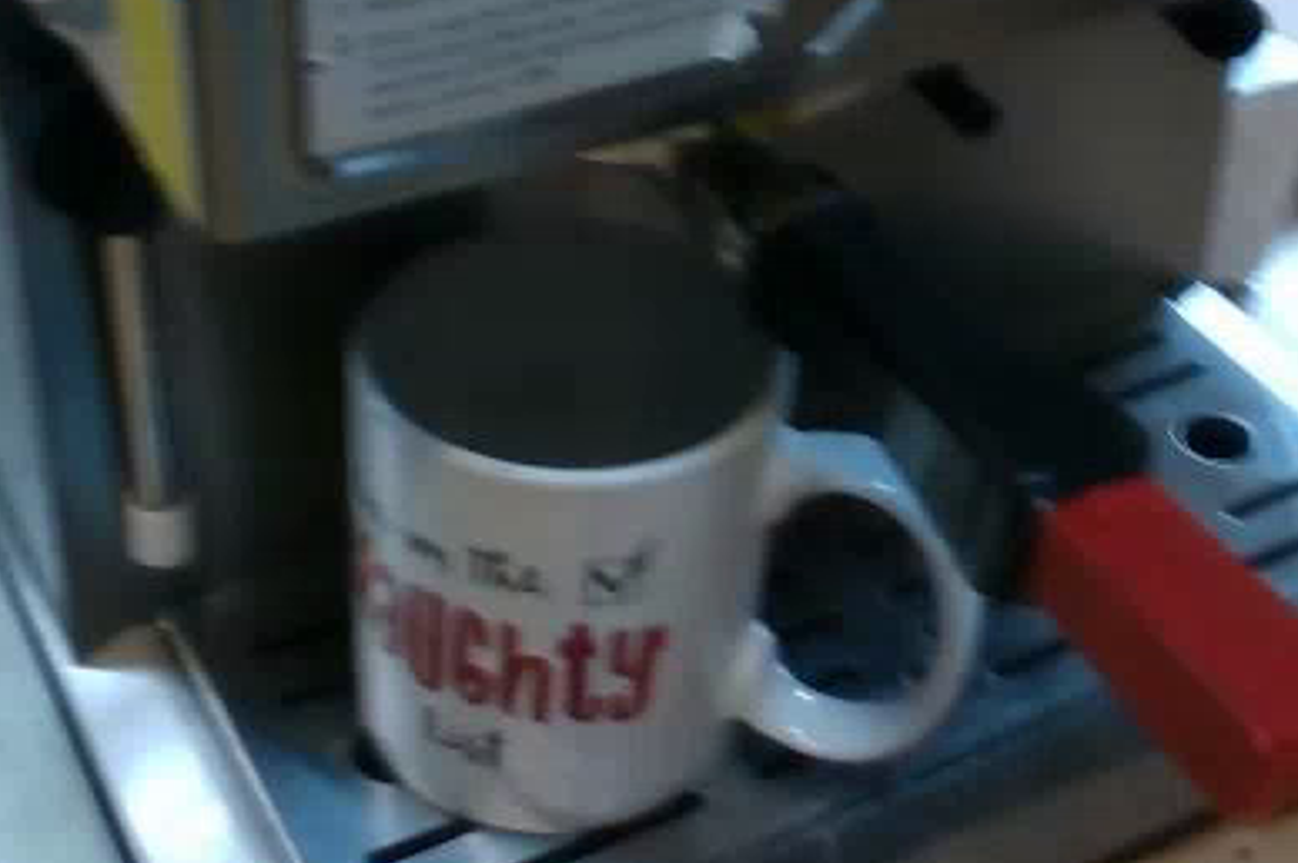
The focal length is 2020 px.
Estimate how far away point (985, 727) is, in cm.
43.0
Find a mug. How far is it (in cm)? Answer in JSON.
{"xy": [580, 466], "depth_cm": 35.8}
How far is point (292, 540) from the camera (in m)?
0.442
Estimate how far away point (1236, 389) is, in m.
0.524
